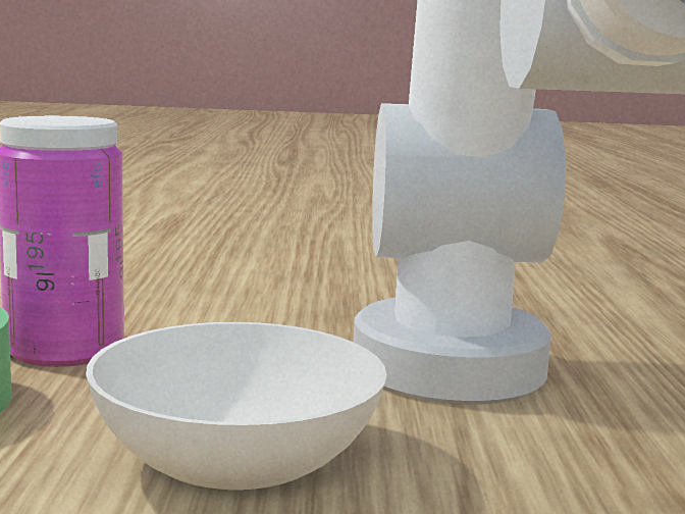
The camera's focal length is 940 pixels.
1. what depth is the bowl located at <235, 392> at
~20.7 in
2. Guess how far the jar located at <60, 237> is from the lens.
~22.5 in
3. distance from the jar located at <60, 237> to the bowl located at <235, 392>?
~5.9 in
4. How far does the camera sit from the spot at pixel <325, 358>?
~20.5 in
5. What's the distance to the spot at pixel <328, 0> from the camera position?
~105.2 in
